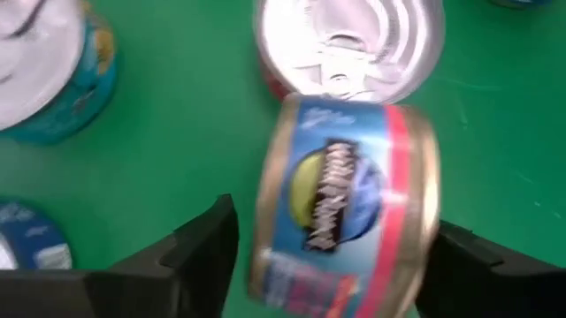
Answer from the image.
Which way is the tilted can at (345,212) from the fingertips, left or right, and how far? Measure in millimeters. Format: JSON Use signs: + is right.
=> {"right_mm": 4}
Compute the depth of the tilted can at (345,212) in camera coordinates. Measure in millimeters. Format: JSON
=> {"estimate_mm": 71}
